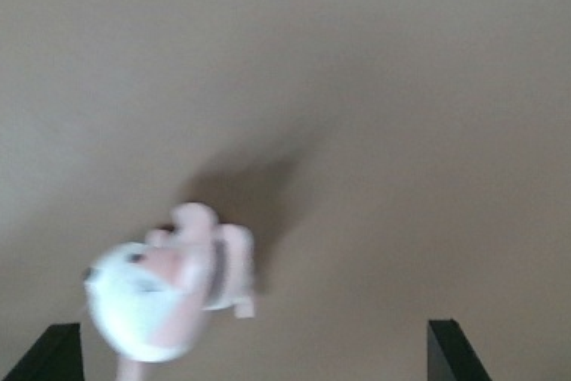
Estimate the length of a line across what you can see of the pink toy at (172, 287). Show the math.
Real size ≈ 18.4 cm
Opposite edges: (103, 335), (251, 235)
Size in pixels = √((251 - 103)² + (335 - 235)²) = 179 px
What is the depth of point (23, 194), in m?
0.67
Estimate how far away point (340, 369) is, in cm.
71.7
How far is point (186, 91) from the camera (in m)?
0.61
